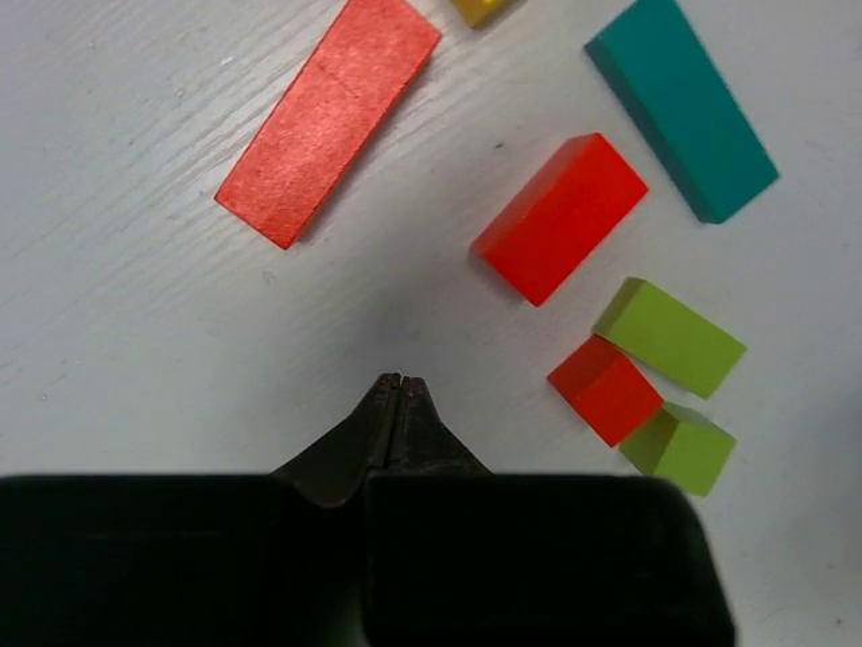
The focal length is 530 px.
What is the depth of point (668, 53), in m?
0.16
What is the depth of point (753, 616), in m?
0.24
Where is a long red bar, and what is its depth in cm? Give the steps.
Pixel: (330, 119)
Edges: (290, 86), (367, 141)
Size in the image = √((367 - 290)² + (141 - 86)²) = 95 px
True size ≈ 2.5 cm
Distance from the camera = focal length × true size / size in the image = 530 × 2.5 / 95 = 13.9 cm
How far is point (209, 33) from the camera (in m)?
0.16
